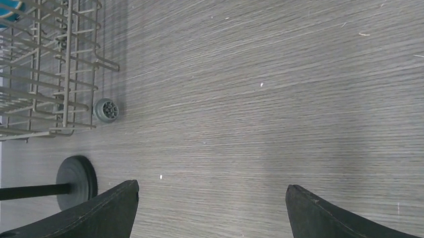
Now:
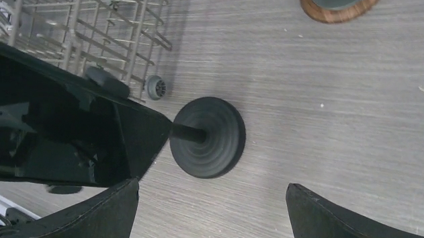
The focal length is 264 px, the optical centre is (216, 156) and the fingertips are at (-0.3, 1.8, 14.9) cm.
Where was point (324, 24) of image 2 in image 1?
out of view
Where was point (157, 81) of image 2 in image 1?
[104, 103]
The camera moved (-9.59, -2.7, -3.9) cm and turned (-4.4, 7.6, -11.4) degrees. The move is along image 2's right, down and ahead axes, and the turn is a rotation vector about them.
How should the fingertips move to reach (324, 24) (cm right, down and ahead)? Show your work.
Match in image 1: out of view, so can't triangulate
Depth ≈ 30.5 cm
Right of the camera ≈ 12.7 cm
Down from the camera ≈ -15.4 cm
From the fingertips = (right, down, depth) − fingertips = (12.7, -15.4, 30.5) − (-0.3, 1.8, 14.9) = (13.0, -17.2, 15.6) cm
Between the fingers? no
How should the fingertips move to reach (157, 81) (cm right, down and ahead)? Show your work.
Match in image 1: (104, 103)
Lens distortion: small
Corrected for the turn = (104, 103) rotated by (4.4, -7.6, 11.4) degrees = (73, 50)
Shift in x = 73 − 157 = -84 px
Pixels from centre = 73 − 216 = -143 px
Depth = (focal length × move right − pixels from centre × move ahead) ÷ shift = (264 × (-9.59) − (-143) × (-3.9)) ÷ (-84) = (-2531.76 − 557.7) ÷ (-84) = -3089.46 ÷ (-84) = 36.8 cm
Right of the camera = (x − centre x) × depth ÷ focal length = (157 − 216) × 36.8 ÷ 264 = -8.2 cm
Down from the camera = (y − centre y) × depth ÷ focal length = (81 − 156) × 36.8 ÷ 264 = -10.5 cm
From the fingertips = (right, down, depth) − fingertips = (-8.2, -10.5, 36.8) − (-0.3, 1.8, 14.9) = (-7.9, -12.3, 21.9) cm
Between the fingers? no
